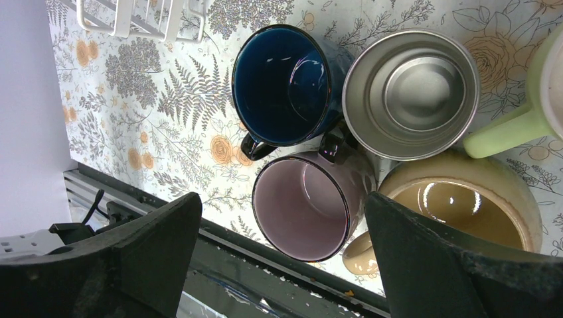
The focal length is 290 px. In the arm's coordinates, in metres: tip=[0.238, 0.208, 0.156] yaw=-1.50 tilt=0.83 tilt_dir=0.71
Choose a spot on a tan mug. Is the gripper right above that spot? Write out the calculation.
Tan mug: at (454, 179)
Spot straight below the gripper: (342, 164)
Gap right in the image ≈ 0.074 m
Gap up in the image ≈ 0.005 m, after correcting for the viewing angle (in raw pixels, the point is below the landing spot)
Image right, in the arm's axes = (cos(yaw), sin(yaw)) = (cos(-1.50), sin(-1.50)) = (0.071, -0.997)
Image up, in the arm's axes = (-sin(yaw), cos(yaw)) = (0.997, 0.071)
Move = gap right × image right + gap up × image up = 0.074 × (0.071, -0.997) + 0.005 × (0.997, 0.071) = (0.010, -0.073) m
Goal = tip + move = (0.238, 0.208) + (0.010, -0.073) = (0.248, 0.135) m
Distance to move = √(0.010² + (-0.073)²) = 0.074 m
Lined up (within 0.02 m)? 0.074 ≥ 0.02, so no
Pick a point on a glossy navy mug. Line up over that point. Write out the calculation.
Glossy navy mug: at (290, 69)
Spot straight below the gripper: (342, 164)
Gap right in the image ≈ -0.080 m
Gap up in the image ≈ 0.075 m
Image right, in the arm's axes = (cos(yaw), sin(yaw)) = (cos(-1.50), sin(-1.50)) = (0.071, -0.997)
Image up, in the arm's axes = (-sin(yaw), cos(yaw)) = (0.997, 0.071)
Move = gap right × image right + gap up × image up = -0.080 × (0.071, -0.997) + 0.075 × (0.997, 0.071) = (0.069, 0.085) m
Goal = tip + move = (0.238, 0.208) + (0.069, 0.085) = (0.307, 0.293) m
Distance to move = √(0.069² + 0.085²) = 0.109 m
Lined up before the move (within 0.02 m)? 0.109 ≥ 0.02, so no
